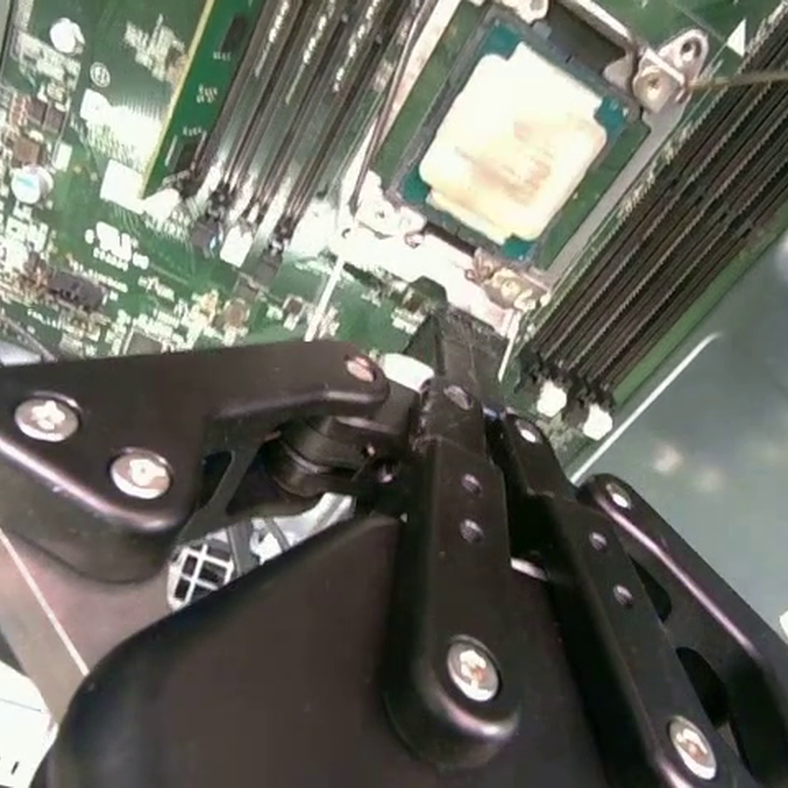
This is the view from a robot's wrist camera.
the cpu grip opening (centimeters) = 4.3
the cpu depth value (centimeters) = 18.2
